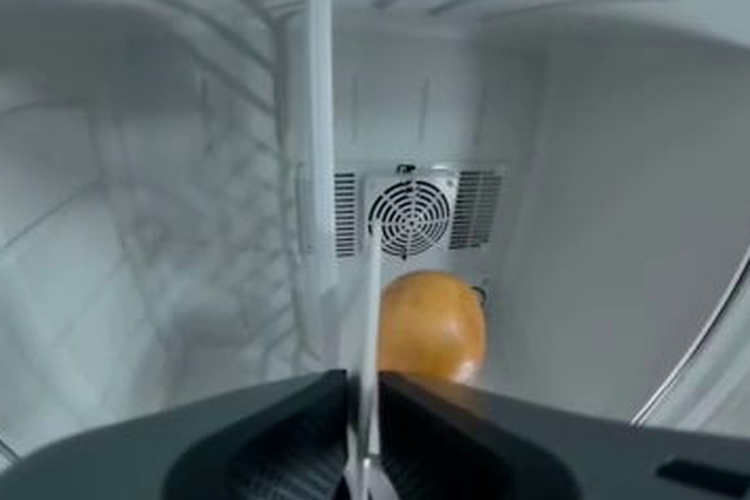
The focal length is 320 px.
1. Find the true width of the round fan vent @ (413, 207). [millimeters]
83 mm.
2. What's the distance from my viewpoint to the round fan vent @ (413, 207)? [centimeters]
30.4 cm.
